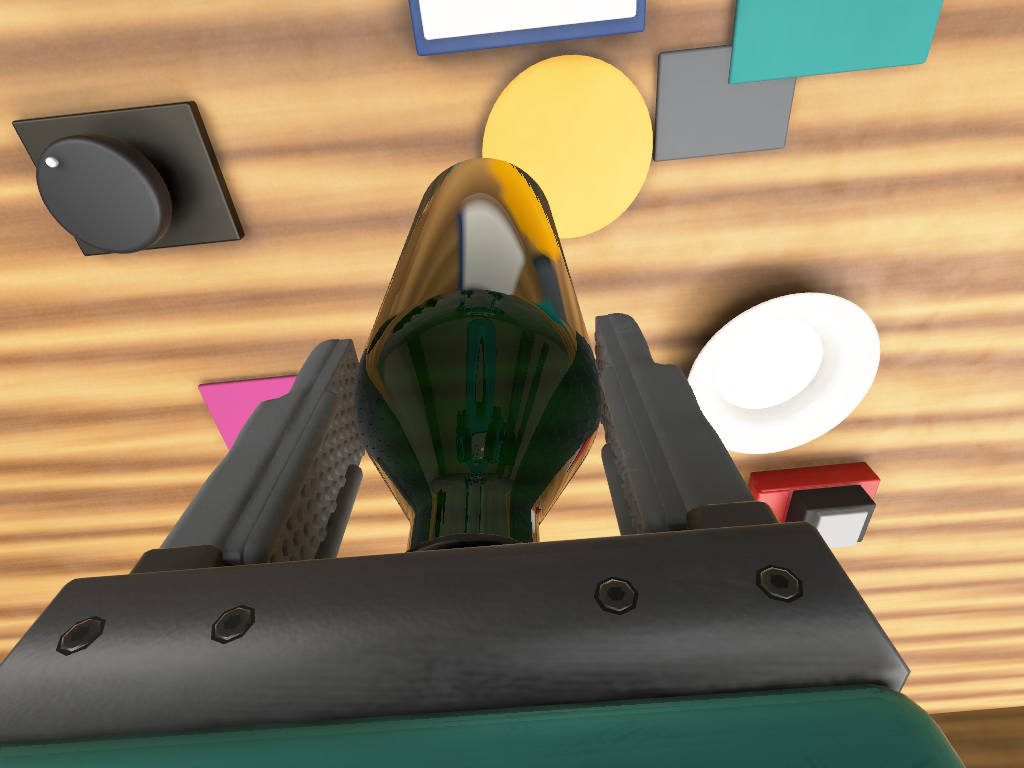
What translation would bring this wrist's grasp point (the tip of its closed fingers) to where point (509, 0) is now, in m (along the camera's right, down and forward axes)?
(0.008, -0.203, 0.137)

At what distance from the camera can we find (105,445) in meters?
0.470

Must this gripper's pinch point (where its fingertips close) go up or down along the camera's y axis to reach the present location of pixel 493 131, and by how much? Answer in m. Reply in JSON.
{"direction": "up", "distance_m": 0.155}

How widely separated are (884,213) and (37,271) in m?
0.605

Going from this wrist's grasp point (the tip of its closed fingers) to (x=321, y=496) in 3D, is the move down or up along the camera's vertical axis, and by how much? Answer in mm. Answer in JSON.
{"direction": "down", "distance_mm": 28}

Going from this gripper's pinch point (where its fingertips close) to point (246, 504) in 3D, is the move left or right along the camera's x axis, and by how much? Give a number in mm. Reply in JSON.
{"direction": "left", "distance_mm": 37}

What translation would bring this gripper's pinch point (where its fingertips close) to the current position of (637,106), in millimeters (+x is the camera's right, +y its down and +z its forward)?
(87, -168, 179)

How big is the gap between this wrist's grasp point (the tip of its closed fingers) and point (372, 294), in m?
0.274

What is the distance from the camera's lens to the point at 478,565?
6.5 cm

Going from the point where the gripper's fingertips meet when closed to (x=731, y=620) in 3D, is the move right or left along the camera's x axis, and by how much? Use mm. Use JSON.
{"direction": "right", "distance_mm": 32}

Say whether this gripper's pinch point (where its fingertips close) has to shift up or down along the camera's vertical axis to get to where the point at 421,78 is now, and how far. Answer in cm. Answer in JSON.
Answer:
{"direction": "up", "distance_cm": 18.2}

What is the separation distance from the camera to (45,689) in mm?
56

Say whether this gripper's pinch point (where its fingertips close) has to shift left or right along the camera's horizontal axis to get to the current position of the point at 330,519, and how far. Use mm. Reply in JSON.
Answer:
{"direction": "left", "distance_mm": 31}

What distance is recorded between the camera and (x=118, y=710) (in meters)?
0.054

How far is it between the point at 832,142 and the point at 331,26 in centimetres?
32.3

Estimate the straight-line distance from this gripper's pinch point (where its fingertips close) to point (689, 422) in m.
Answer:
0.069

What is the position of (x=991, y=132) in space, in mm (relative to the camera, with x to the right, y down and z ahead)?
(317, -166, 356)

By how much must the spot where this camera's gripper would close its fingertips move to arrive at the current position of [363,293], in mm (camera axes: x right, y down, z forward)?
(-102, -64, 249)

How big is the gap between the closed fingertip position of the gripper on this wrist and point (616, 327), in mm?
41

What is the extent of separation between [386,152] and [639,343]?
0.285 meters
